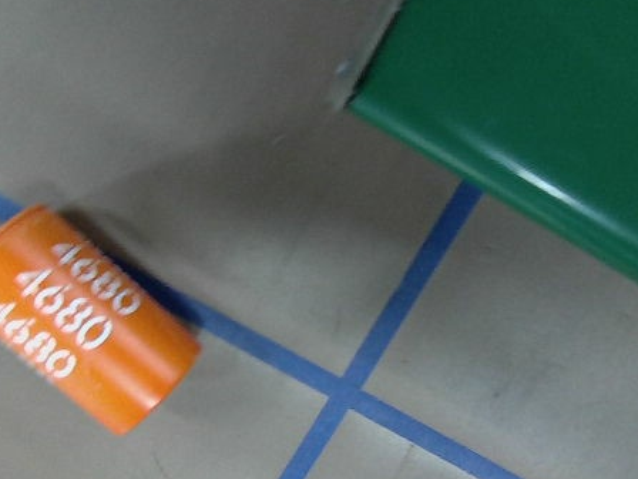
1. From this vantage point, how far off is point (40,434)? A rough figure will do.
Looking through the camera, point (40,434) is about 11 in away.
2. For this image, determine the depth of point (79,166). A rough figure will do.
The depth of point (79,166) is 10 in.
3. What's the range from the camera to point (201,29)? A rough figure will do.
From where the picture was taken, point (201,29) is about 10 in away.
